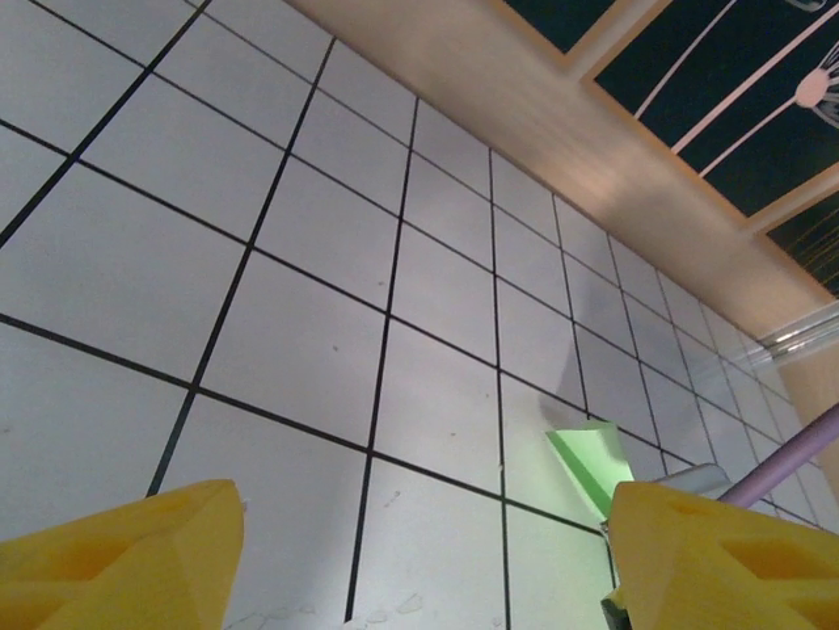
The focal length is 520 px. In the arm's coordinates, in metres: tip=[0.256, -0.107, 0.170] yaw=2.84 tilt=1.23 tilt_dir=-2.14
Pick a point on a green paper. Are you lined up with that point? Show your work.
Green paper: pixel (590, 449)
Where the gripper would land if it went straight down: (166, 622)
Error right in the image ≈ 0.248 m
Error up in the image ≈ 0.126 m
Image right, in the arm's axes = (cos(yaw), sin(yaw)) = (cos(2.84), sin(2.84)) = (-0.955, 0.297)
Image up, in the arm's axes = (-sin(yaw), cos(yaw)) = (-0.297, -0.955)
Move = error right × image right + error up × image up = 0.248 × (-0.955, 0.297) + 0.126 × (-0.297, -0.955) = (-0.274, -0.047) m
Goal = tip + move = (0.256, -0.107) + (-0.274, -0.047) = (-0.018, -0.154) m
Length of the move = √((-0.274)² + (-0.047)²) = 0.278 m
Lined up (within 0.02 m)? 0.278 ≥ 0.02, so no
